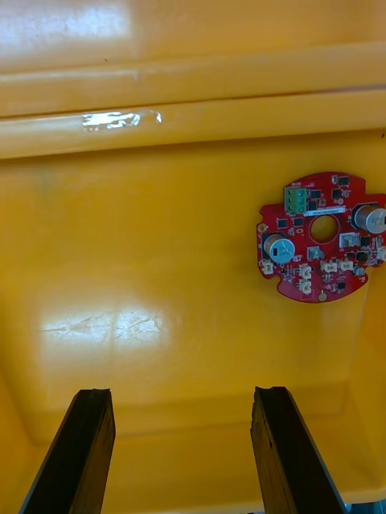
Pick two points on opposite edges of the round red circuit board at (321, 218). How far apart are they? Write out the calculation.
Real size ~ 8.9 cm
Opposite edges: (321, 173), (321, 301)
Apparent size = 301 - 173 = 128 px
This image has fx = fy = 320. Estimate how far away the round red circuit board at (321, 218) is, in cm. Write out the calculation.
Distance from the camera = focal length * real size / apparent size = 320 * 8.9 / 128 = 22.2 cm
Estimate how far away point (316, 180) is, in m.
0.201
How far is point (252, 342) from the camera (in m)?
0.260
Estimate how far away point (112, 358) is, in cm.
25.8
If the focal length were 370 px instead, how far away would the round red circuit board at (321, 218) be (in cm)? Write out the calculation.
Distance from the camera = focal length * real size / apparent size = 370 * 8.9 / 128 = 25.7 cm
